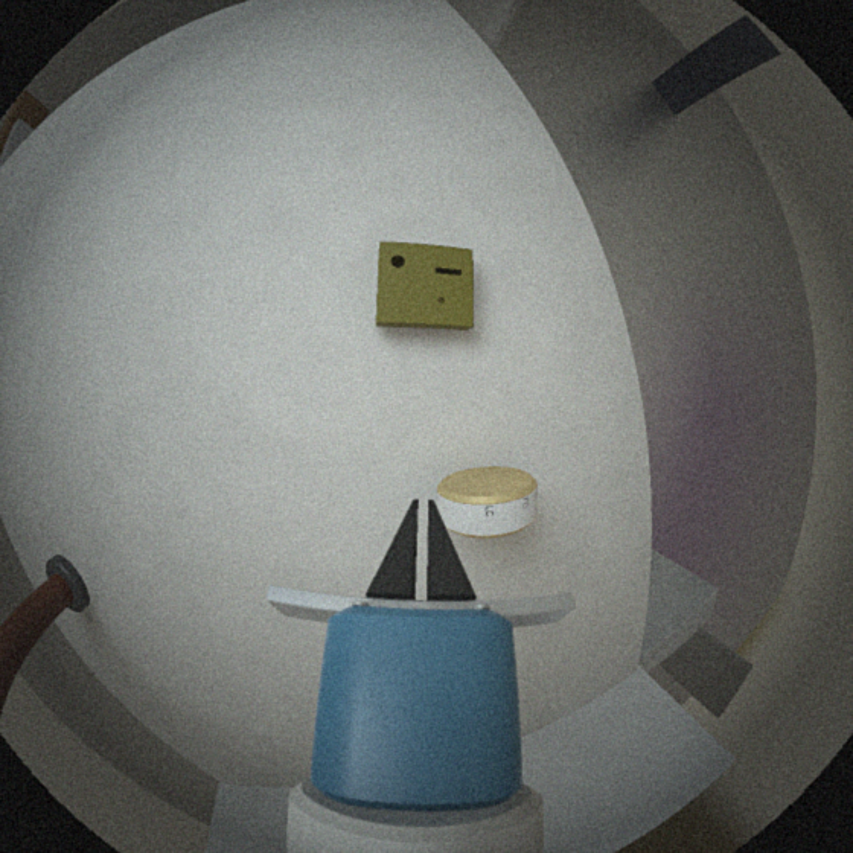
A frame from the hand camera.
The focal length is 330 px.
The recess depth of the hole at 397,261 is 0.018 meters.
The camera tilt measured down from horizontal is 77°.
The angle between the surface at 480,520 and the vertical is 62°.
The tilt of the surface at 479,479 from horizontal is 90°.
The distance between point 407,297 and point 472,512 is 0.178 meters.
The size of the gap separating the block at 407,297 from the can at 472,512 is 0.128 meters.
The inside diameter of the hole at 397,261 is 0.012 meters.
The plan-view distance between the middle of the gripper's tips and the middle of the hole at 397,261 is 0.152 meters.
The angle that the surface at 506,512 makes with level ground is 1°.
